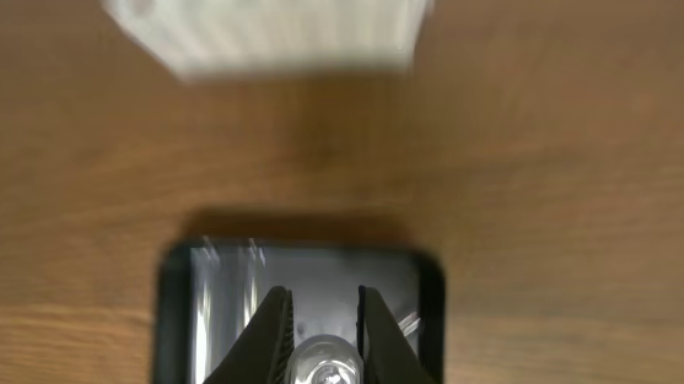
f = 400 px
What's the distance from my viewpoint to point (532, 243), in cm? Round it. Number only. 30
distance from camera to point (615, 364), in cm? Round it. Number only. 29
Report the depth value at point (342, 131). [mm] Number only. 322
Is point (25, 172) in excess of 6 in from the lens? yes
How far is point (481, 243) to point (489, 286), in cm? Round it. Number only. 3
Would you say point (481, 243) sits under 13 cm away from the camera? no
